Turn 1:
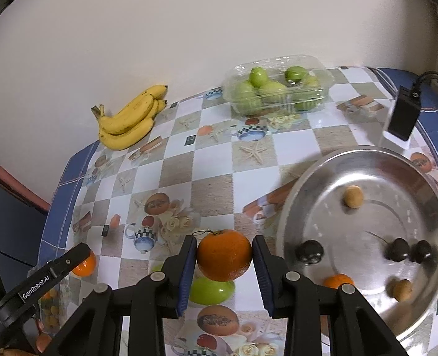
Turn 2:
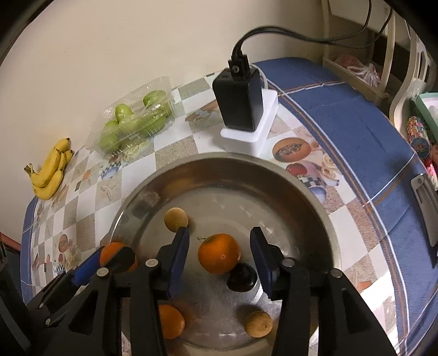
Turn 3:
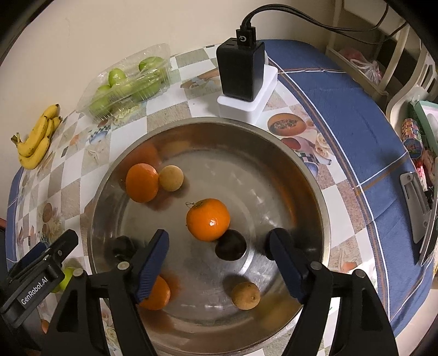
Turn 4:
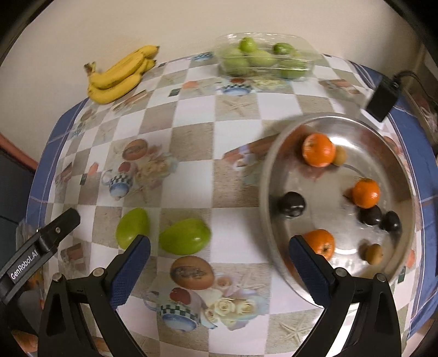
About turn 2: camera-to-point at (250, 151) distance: 19.1 cm
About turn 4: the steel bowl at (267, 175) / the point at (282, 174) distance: 2.9 cm
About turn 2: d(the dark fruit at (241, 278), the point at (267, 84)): 32.3 cm
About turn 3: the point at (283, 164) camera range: 14.4 cm
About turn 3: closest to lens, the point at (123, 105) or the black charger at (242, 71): the black charger at (242, 71)
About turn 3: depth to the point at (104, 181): 15.5 cm
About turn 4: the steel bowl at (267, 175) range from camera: 15.7 cm
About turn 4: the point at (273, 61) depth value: 20.4 cm
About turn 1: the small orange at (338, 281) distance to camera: 13.5 cm
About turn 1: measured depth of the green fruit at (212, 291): 17.0 cm
